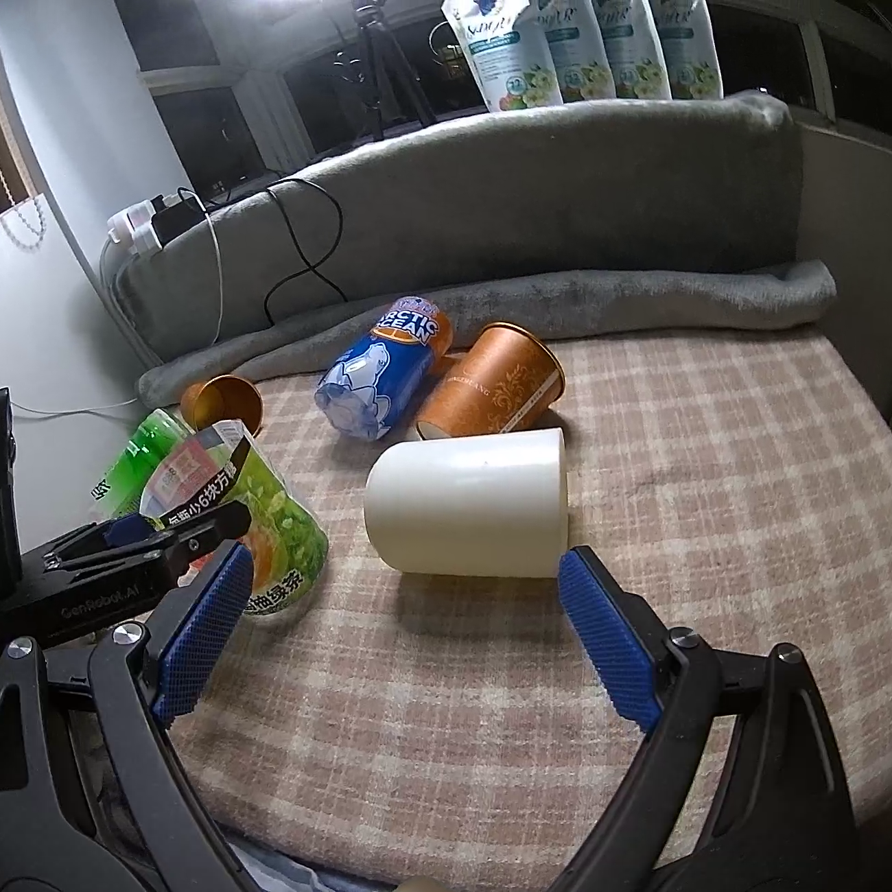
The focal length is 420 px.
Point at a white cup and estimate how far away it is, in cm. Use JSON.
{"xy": [462, 506], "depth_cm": 18.3}
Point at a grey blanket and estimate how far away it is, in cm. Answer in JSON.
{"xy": [554, 304], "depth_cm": 33.7}
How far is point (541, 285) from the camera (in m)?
0.34
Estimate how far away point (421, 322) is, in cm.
34.3
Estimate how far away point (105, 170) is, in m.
0.47
